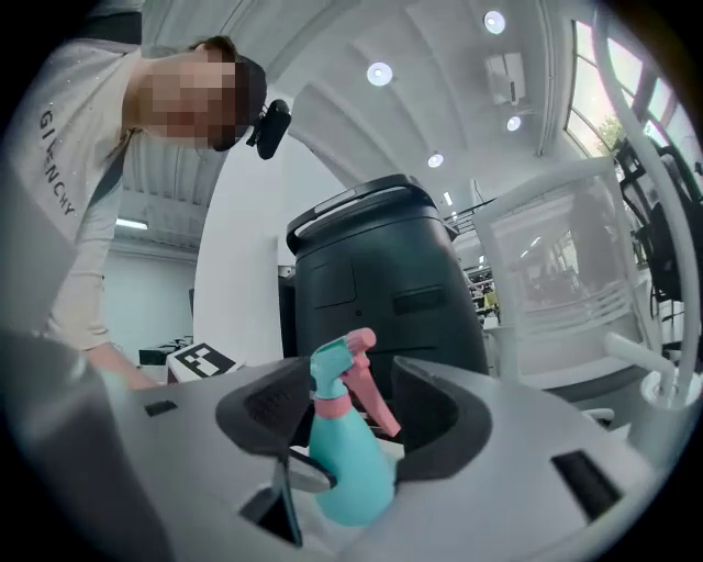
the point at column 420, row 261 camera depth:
14.6 in.
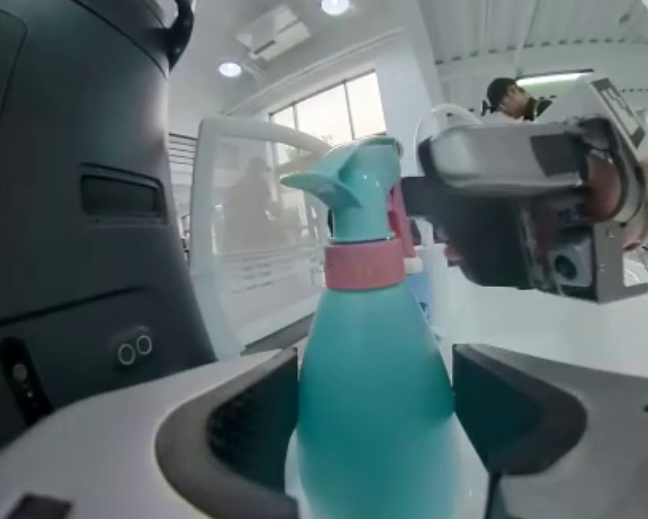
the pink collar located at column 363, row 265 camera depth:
3.1 in.
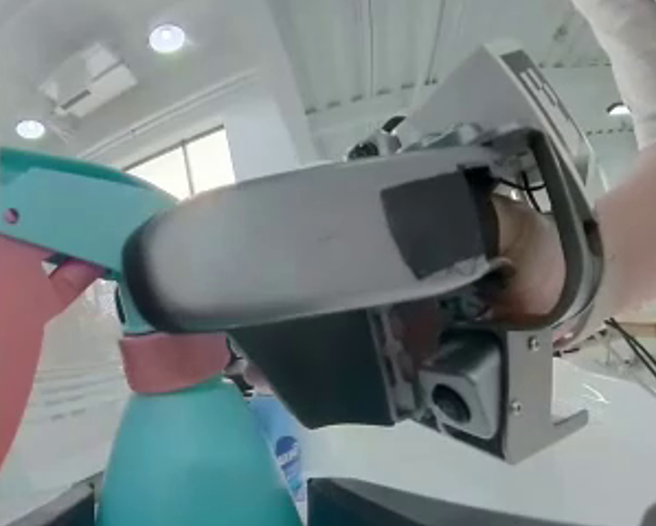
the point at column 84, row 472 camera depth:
13.5 in.
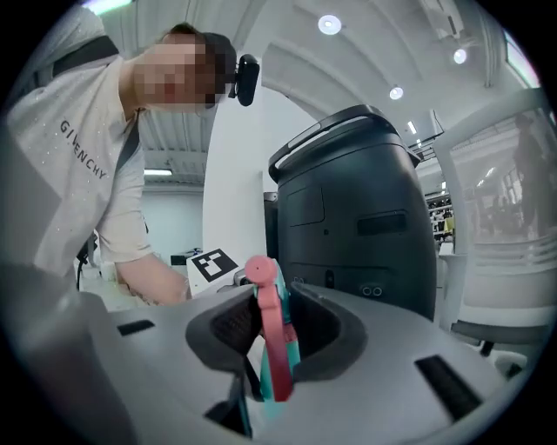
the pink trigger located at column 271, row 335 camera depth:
3.2 in.
